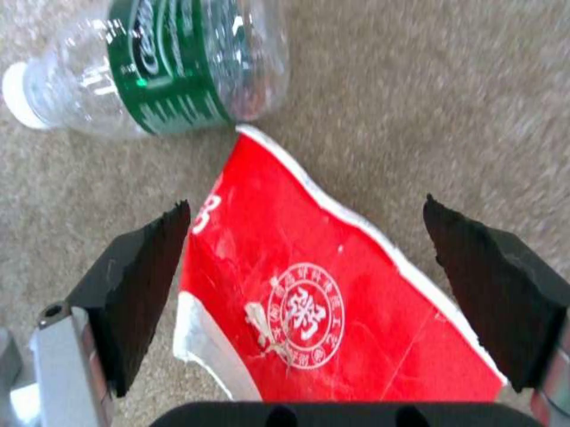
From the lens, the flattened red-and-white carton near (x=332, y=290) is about 16.5 cm away.
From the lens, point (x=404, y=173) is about 17.2 cm away.
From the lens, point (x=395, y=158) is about 17.4 cm away.
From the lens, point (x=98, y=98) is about 16.1 cm away.
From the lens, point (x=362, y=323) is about 16.2 cm away.
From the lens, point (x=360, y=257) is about 16.6 cm away.
